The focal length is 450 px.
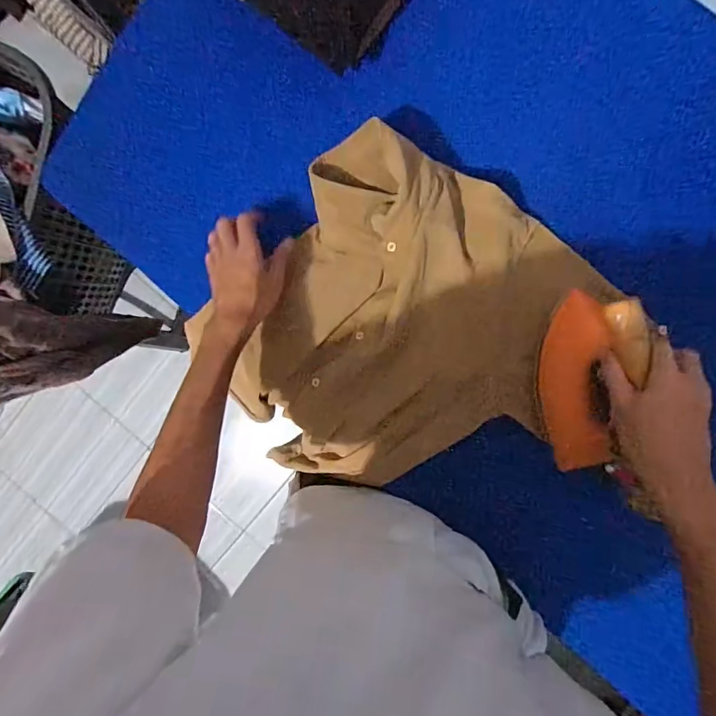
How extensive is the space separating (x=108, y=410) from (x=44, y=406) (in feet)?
0.699

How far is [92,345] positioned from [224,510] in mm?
848

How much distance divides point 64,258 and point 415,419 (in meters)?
0.602

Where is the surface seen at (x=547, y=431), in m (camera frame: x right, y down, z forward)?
(0.216, 0.083, 0.517)

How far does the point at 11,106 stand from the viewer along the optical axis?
2.134ft

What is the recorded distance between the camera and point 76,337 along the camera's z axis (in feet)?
2.417

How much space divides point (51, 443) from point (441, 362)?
146.7cm

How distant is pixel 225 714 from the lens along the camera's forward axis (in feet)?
0.788

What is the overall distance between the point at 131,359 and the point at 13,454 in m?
0.636

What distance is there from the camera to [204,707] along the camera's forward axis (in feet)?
0.779

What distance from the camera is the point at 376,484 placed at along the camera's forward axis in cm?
56.6

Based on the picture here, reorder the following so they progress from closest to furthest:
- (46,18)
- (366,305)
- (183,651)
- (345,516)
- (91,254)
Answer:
1. (183,651)
2. (345,516)
3. (366,305)
4. (91,254)
5. (46,18)

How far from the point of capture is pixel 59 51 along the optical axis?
5.080 ft

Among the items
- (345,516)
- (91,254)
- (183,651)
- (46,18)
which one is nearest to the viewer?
(183,651)

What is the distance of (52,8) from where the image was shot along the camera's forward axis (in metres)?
1.322

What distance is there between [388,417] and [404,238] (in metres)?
0.213

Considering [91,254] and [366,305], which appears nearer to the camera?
[366,305]

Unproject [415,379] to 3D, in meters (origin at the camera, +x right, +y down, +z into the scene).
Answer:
(0.070, 0.026, 0.554)

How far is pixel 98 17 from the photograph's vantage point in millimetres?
1055

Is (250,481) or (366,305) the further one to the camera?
(250,481)

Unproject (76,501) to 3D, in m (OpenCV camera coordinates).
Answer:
(-0.954, 0.485, 1.538)

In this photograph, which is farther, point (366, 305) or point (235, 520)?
point (235, 520)

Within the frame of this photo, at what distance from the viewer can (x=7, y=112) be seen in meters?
0.647
